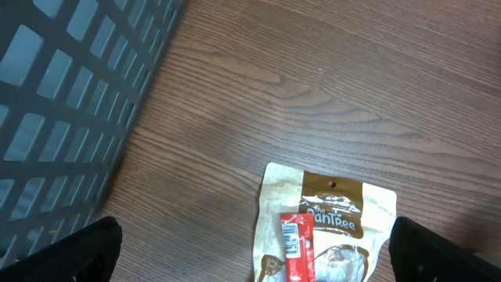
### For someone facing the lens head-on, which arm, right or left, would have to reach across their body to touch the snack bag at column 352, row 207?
right

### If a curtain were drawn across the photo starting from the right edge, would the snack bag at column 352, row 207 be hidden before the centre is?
yes

